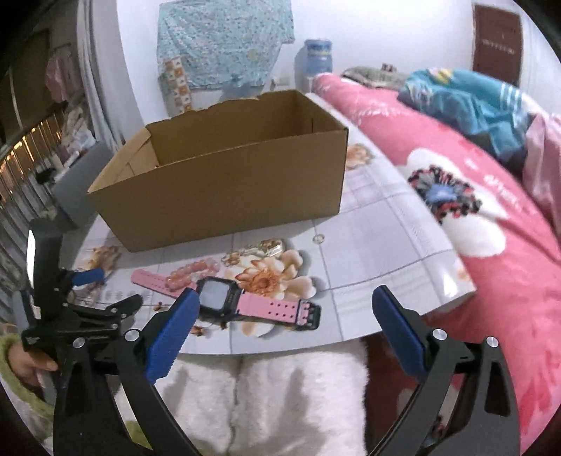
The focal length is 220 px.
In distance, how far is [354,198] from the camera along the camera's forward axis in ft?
0.89

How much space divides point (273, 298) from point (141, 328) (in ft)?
0.50

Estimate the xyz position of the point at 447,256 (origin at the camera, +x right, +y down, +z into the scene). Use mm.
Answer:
(168, 26, 179)

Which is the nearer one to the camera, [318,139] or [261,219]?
[318,139]

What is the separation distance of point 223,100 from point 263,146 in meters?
2.08

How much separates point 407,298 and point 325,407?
0.12 meters

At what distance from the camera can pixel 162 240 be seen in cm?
24.1

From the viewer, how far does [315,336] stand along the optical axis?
170mm

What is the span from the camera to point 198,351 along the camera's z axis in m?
0.16

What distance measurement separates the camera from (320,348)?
0.16 metres

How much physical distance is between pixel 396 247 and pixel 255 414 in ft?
0.71

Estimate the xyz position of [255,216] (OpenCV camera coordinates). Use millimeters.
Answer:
(-36, -17, 240)

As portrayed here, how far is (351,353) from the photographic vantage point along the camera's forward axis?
161mm

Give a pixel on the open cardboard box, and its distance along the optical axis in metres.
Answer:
(224, 182), 0.197 metres

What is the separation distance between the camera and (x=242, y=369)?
164 mm

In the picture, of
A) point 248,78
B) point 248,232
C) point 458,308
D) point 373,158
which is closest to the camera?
point 458,308

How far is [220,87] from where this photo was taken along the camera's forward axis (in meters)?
1.69

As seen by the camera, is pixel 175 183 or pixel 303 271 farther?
pixel 303 271
